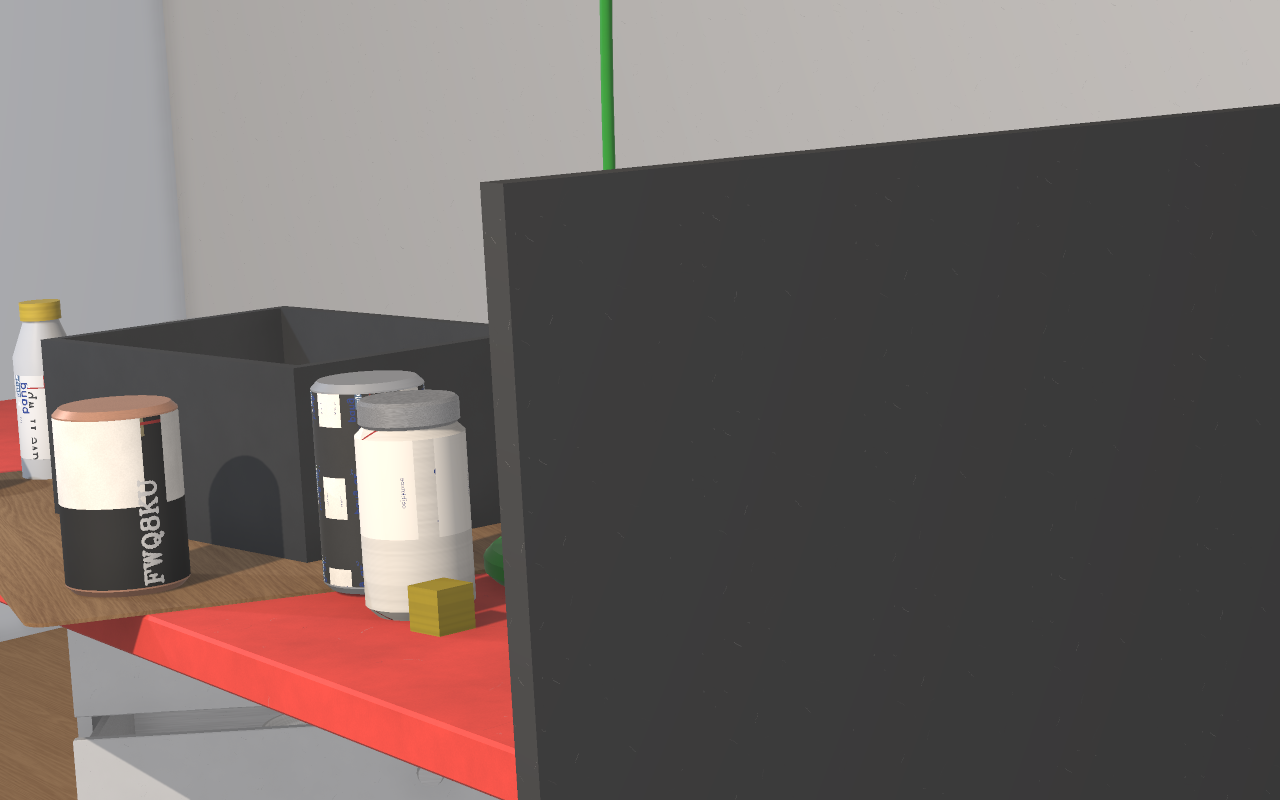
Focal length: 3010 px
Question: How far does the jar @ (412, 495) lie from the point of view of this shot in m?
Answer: 1.65

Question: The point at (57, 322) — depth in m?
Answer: 2.21

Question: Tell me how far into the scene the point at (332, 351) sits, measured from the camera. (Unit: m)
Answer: 2.12

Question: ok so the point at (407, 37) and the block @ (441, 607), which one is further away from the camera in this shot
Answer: point at (407, 37)

